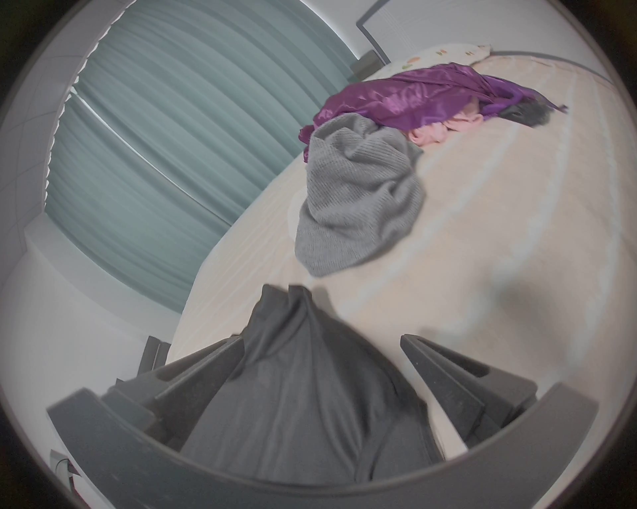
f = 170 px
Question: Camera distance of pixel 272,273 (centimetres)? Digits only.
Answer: 30.4

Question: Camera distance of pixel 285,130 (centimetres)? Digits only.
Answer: 107.0

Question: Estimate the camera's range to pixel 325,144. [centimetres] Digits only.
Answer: 15.9

